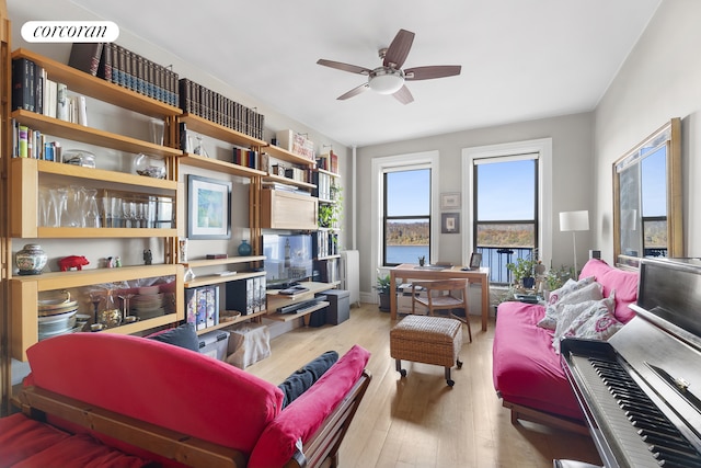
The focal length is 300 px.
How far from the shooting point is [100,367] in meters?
0.93

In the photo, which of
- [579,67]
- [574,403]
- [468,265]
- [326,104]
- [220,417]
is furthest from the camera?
[468,265]

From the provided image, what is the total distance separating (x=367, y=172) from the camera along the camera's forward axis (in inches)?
202

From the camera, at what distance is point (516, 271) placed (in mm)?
3898

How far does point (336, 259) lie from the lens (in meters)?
4.53

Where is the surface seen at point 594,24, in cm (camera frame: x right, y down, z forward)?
(175, -150, 214)

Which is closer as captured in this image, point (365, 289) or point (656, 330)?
point (656, 330)

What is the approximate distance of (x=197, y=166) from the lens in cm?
268

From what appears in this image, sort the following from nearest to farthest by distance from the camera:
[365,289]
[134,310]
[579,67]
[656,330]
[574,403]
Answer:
[656,330]
[574,403]
[134,310]
[579,67]
[365,289]

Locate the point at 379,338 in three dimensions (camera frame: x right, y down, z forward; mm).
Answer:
(336, 1205, 3443)

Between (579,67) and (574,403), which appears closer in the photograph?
(574,403)

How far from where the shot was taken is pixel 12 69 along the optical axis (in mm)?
1595

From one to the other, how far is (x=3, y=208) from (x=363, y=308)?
4025 mm

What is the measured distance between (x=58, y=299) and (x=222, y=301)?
132 cm

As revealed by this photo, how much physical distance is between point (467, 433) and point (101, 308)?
2.42m

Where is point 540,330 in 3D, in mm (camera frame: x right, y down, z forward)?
(1498, 760, 2344)

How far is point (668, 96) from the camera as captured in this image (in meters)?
1.88

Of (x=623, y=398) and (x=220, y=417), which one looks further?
(x=623, y=398)

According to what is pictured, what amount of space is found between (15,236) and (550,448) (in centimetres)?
308

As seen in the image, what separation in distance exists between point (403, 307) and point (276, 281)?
2081mm

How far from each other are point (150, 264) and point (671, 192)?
352 centimetres

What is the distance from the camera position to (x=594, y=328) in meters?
1.72

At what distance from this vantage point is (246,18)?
2.07 m
